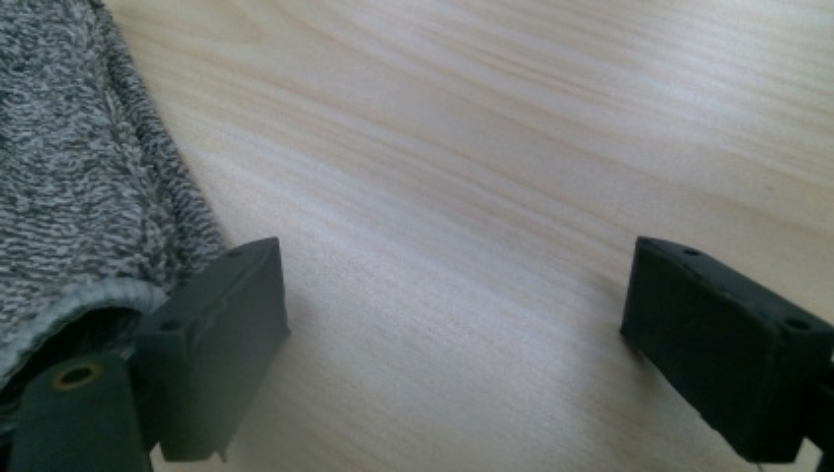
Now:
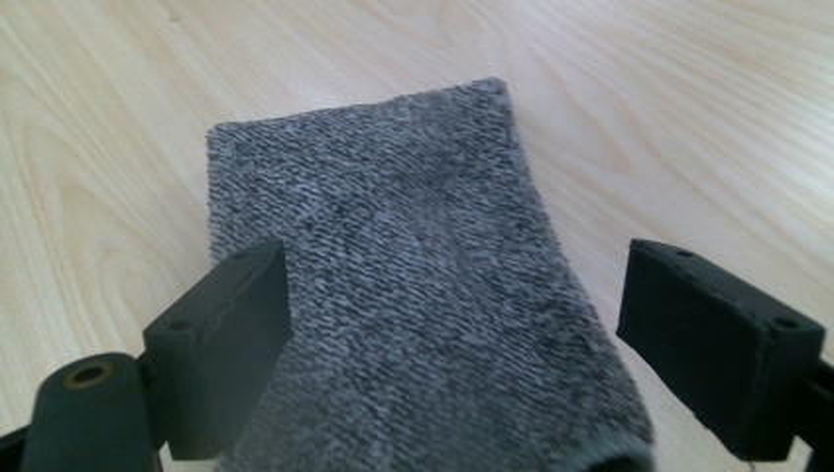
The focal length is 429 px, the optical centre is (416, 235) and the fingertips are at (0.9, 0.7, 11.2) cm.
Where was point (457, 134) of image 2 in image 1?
[8, 23]
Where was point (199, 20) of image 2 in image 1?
out of view
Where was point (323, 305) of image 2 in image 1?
out of view
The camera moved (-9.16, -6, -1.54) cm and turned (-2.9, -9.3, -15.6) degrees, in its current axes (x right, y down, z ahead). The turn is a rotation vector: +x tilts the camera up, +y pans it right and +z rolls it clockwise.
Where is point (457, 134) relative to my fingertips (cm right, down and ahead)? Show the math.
Same point in image 1: (8, 23)
Lens distortion: small
Without the rotation = (8, 23) rotated by (2.9, 9.3, 15.6) degrees = (178, -63)
Disparity in x = 178 - 457 = -279 px
Pixels from centre = 178 - 416 = -238 px
Depth = (focal length * move right - pixels from centre * move ahead) / disparity = (429 * (-9.16) - (-238) * (-1.54)) / (-279) = (-3929.64 - 366.52) / (-279) = -4296.16 / (-279) = 15.4 cm
Right of the camera = (x - centre x) * depth / focal length = (457 - 416) * 15.4 / 429 = 1.5 cm
Down from the camera = (y - centre y) * depth / focal length = (134 - 235) * 15.4 / 429 = -3.6 cm
From the fingertips = (right, down, depth) - fingertips = (1.5, -3.6, 15.4) - (0.9, 0.7, 11.2) = (0.6, -4.3, 4.2) cm
Between the fingers? no
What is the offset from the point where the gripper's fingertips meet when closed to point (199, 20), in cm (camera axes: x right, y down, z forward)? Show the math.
Same point in image 1: out of view, so can't triangulate
Depth by eye ~ 21.0 cm
Right of the camera = (x - centre x) * depth / focal length = (199 - 416) * 21.0 / 429 = -10.6 cm
Down from the camera = (y - centre y) * depth / focal length = (20 - 235) * 21.0 / 429 = -10.5 cm
From the fingertips = (right, down, depth) - fingertips = (-10.6, -10.5, 21.0) - (0.9, 0.7, 11.2) = (-11.5, -11.2, 9.8) cm
Between the fingers? no
